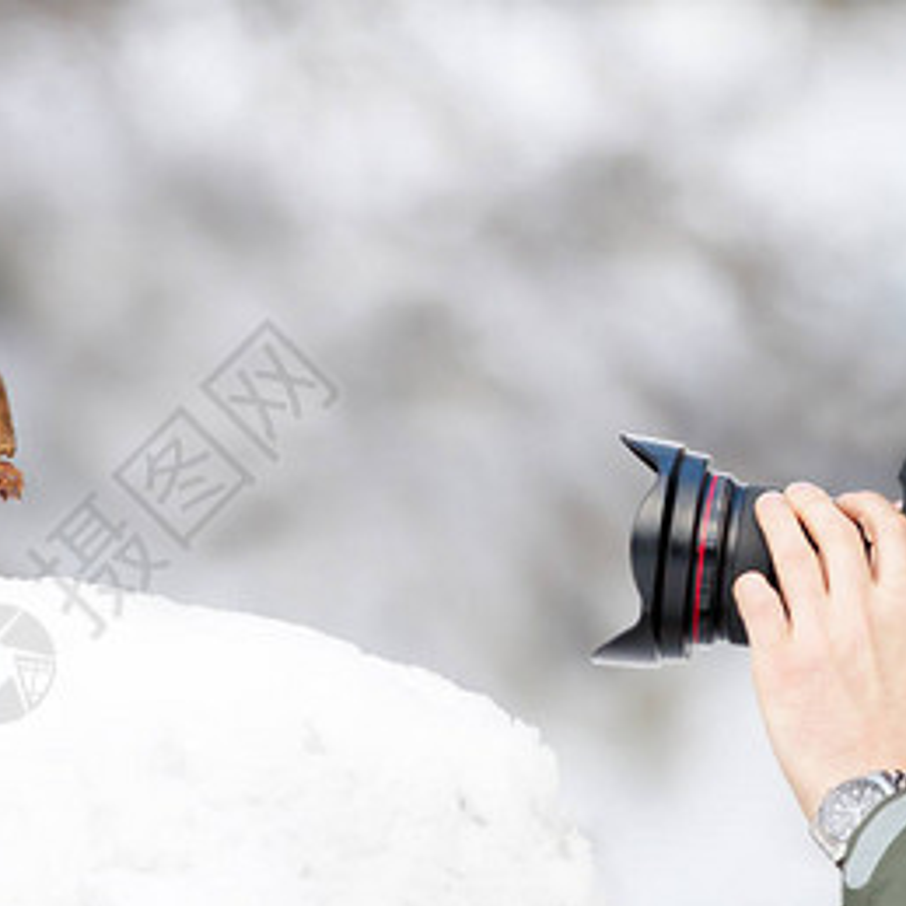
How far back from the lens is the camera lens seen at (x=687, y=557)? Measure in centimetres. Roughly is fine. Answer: ~102 centimetres
